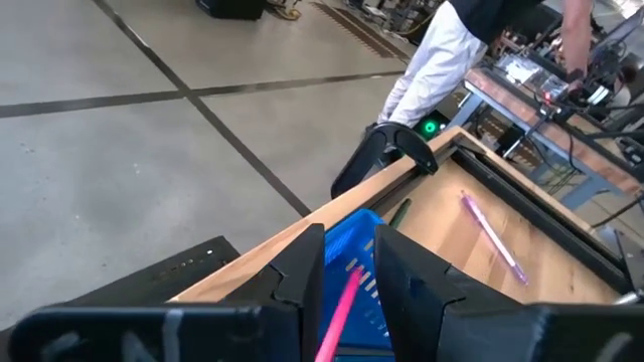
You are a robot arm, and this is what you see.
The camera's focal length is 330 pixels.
1. How far ahead of the fingertips, along the approach axis, is the blue bin located at (354, 239)? Roughly is fine. Tell me briefly.
5 inches.
2. Which way should the end effector shift to line up with the blue bin located at (354, 239), left or right? Tell me briefly.
Hmm, right.
